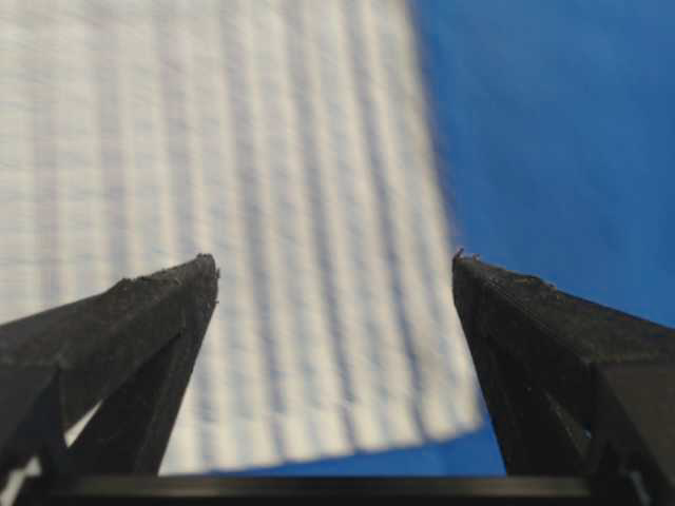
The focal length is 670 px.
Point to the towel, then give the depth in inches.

(254, 211), 10.5 in

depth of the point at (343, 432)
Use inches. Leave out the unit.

10.0

